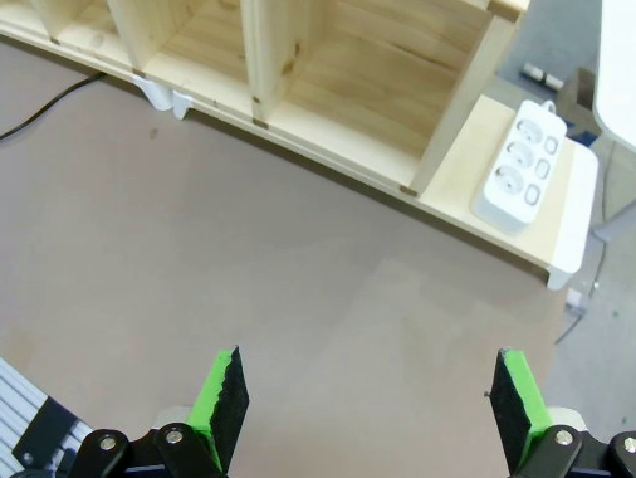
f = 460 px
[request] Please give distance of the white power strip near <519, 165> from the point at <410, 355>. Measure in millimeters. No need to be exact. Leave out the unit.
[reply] 255
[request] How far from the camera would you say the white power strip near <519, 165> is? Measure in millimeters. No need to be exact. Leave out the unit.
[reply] 490
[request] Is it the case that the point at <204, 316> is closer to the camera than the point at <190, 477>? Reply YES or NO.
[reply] NO
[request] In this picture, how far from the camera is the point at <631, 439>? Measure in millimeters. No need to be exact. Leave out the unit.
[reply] 78
